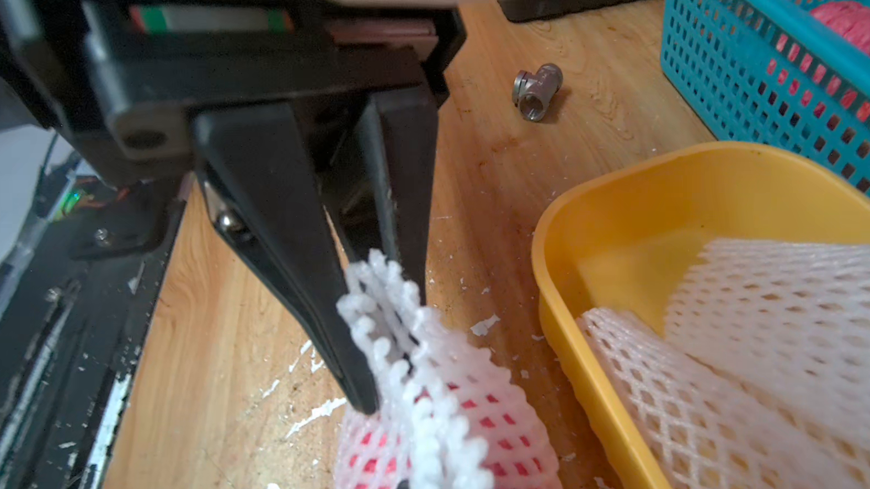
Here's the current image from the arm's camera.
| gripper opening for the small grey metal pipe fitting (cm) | 3.8 |
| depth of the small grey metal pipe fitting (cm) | 32.2 |
